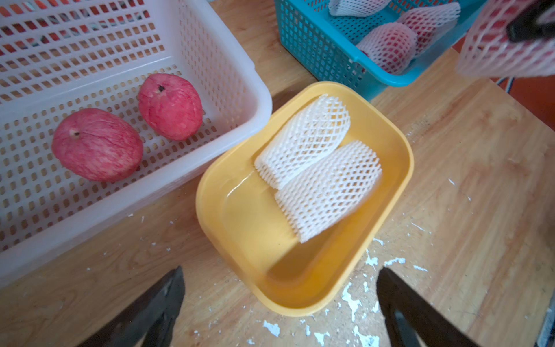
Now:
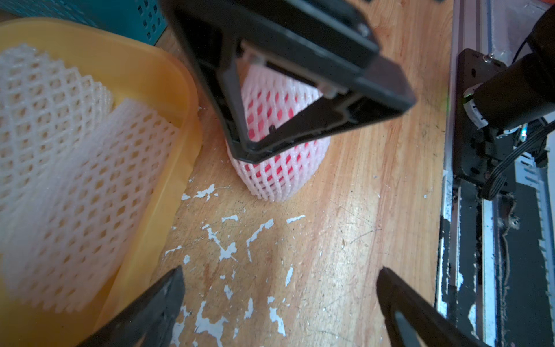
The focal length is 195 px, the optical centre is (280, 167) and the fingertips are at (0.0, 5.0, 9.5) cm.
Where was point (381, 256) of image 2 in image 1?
[477, 337]
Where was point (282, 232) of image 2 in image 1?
[408, 271]
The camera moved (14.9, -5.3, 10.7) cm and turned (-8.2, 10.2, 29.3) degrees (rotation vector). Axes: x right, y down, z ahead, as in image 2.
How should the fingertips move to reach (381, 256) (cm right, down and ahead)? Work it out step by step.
Match in image 1: (477, 337)
Lens distortion: small
Corrected for the turn = (477, 337) rotated by (8.2, -10.2, -29.3) degrees = (445, 191)
Disparity in y = 191 - 256 = -65 px
Pixels from centre = 191 - 167 = 24 px
Depth = (focal length * move down - pixels from centre * move ahead) / disparity = (195 * (-5.3) - 24 * 10.7) / (-65) = (-1033.5 - 256.8) / (-65) = -1290.3 / (-65) = 19.9 cm
Right of the camera ~ 10.4 cm
Down from the camera ~ 8.4 cm
From the fingertips = (right, down, depth) - fingertips = (10.4, 8.4, 19.9) - (0.0, 5.0, 9.5) = (10.4, 3.4, 10.4) cm
Would the fingertips close on that exact spot? no
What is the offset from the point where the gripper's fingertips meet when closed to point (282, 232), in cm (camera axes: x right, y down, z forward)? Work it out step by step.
Match in image 1: (408, 271)
Lens distortion: small
Corrected for the turn = (408, 271) rotated by (8.2, -10.2, -29.3) degrees = (383, 174)
Disparity in x = 383 - 282 = 101 px
Pixels from centre = 383 - 280 = 103 px
Depth = (focal length * move right - pixels from centre * move ahead) / disparity = (195 * 14.9 - 103 * 10.7) / 101 = (2905.5 - 1102.1) / 101 = 1803.4 / 101 = 17.9 cm
Right of the camera ~ 0.2 cm
Down from the camera ~ 5.6 cm
From the fingertips = (right, down, depth) - fingertips = (0.2, 5.6, 17.9) - (0.0, 5.0, 9.5) = (0.2, 0.6, 8.4) cm
Would the fingertips close on that exact spot? no
